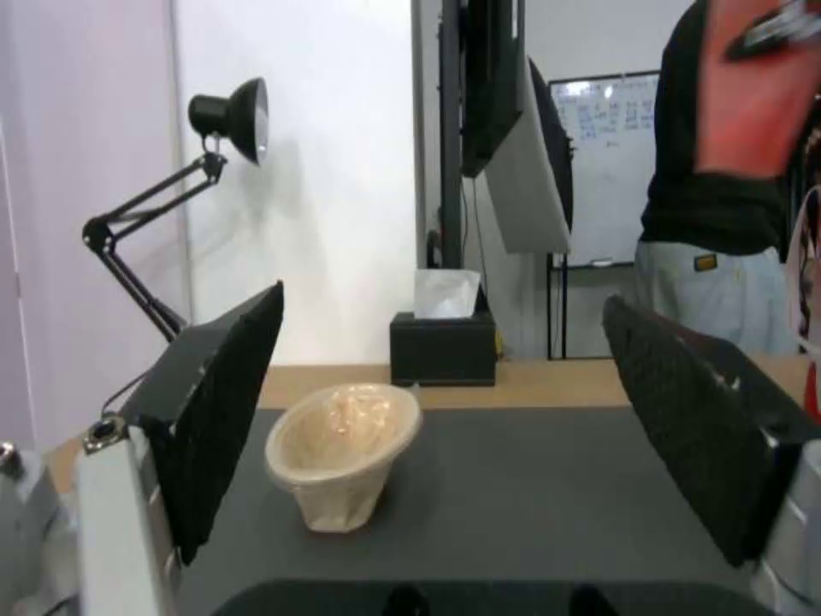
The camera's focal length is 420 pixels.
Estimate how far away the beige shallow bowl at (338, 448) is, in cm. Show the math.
Actual size ~ 12.9 cm
Edges: (282, 417), (388, 476)
Size in pixels = sqrt((388 - 282)**2 + (476 - 417)**2) = 121 px
Depth = focal length * actual size / size in pixels = 420 * 12.9 / 121 = 44.8 cm
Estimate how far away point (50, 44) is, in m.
0.932
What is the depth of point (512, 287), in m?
2.967
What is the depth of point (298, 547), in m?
0.384
